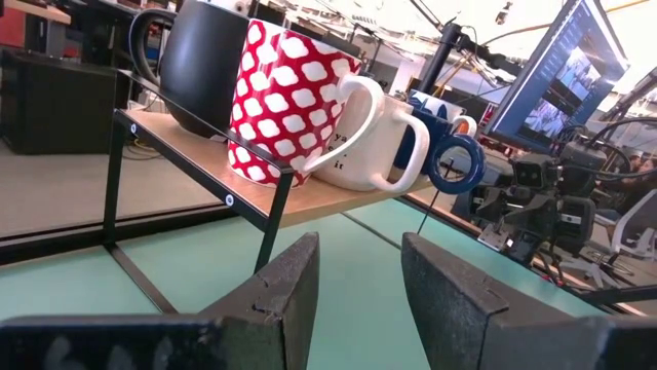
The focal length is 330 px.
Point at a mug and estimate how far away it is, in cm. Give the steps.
Pixel: (298, 78)
Edge pixels: (244, 47), (351, 147)
Apparent size = √((351 − 244)² + (147 − 47)²) = 146 px
True size ≈ 9.7 cm
Distance from the camera = focal length × true size ÷ apparent size = 330 × 9.7 ÷ 146 = 21.9 cm
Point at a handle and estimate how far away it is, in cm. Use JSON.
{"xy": [352, 81], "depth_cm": 21.9}
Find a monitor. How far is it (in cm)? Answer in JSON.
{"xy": [578, 65], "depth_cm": 104.0}
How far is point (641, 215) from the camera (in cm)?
320.0
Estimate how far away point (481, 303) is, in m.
0.06
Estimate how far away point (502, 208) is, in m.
0.53
